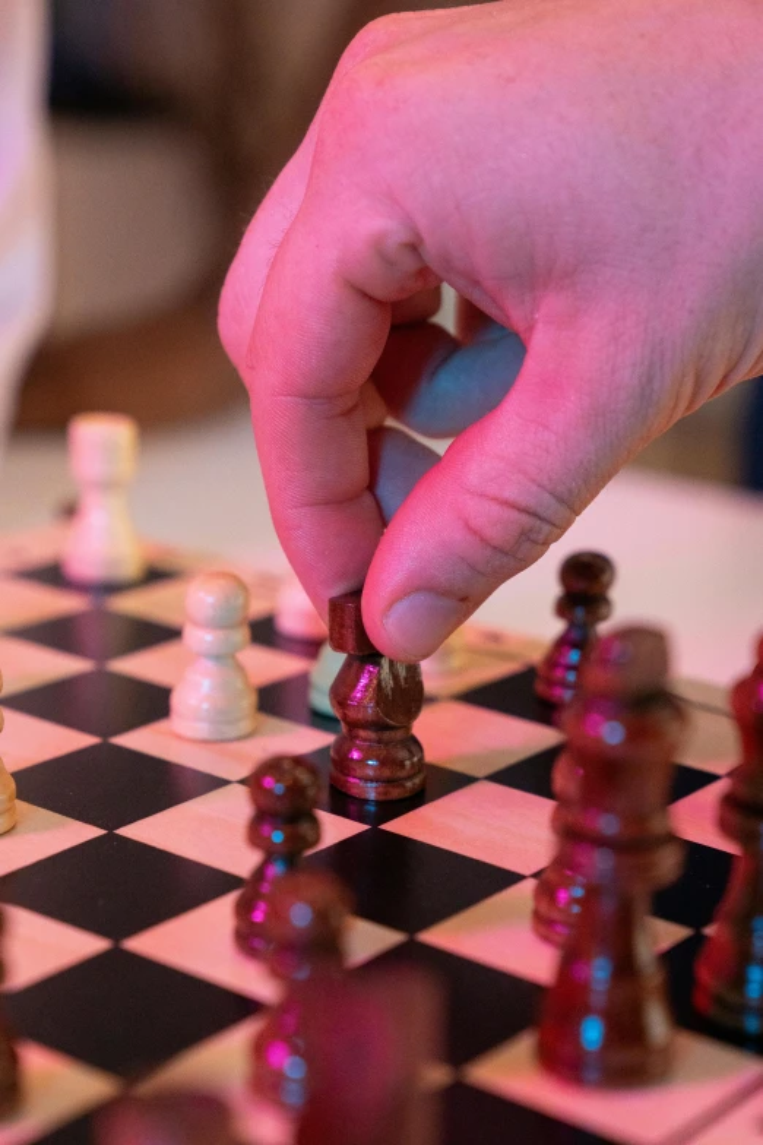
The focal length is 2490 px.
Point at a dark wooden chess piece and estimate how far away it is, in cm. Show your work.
Location: (617, 870)
Edge pixels: (604, 1085), (630, 629)
Size in pixels = √((630 − 604)² + (1085 − 629)²) = 457 px
Real size ≈ 6.1 cm
Depth = focal length × real size ÷ size in pixels = 2490 × 6.1 ÷ 457 = 33.2 cm
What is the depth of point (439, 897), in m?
0.383
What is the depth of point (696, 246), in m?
0.368
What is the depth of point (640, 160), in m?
0.365
